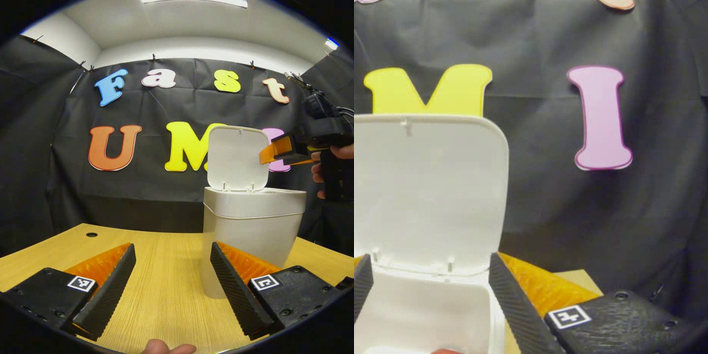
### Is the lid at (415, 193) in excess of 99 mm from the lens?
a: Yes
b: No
a

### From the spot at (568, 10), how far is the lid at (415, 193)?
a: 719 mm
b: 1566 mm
a

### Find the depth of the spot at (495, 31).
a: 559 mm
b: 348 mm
a

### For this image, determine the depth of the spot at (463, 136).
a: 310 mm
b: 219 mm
b

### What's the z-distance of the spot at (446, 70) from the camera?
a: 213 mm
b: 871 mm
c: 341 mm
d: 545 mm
d

